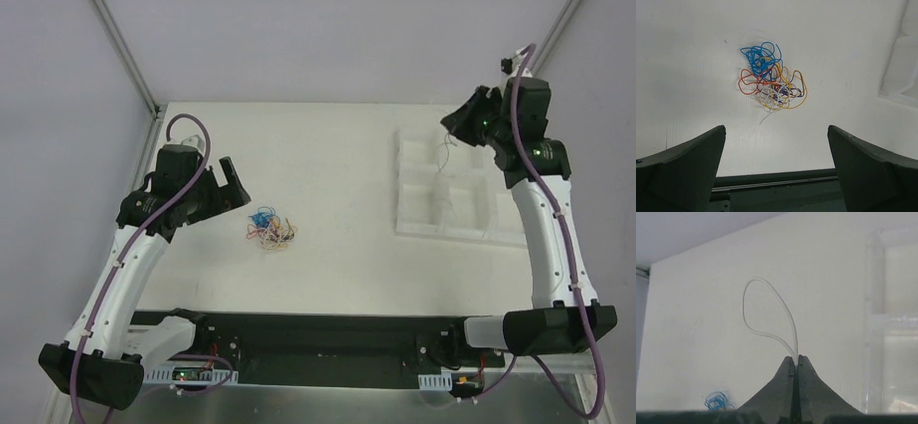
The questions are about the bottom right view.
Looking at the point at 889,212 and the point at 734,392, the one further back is the point at 734,392.
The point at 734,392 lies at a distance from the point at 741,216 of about 0.429 meters.
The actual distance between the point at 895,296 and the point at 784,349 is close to 0.247 meters.
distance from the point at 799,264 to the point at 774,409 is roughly 0.547 meters
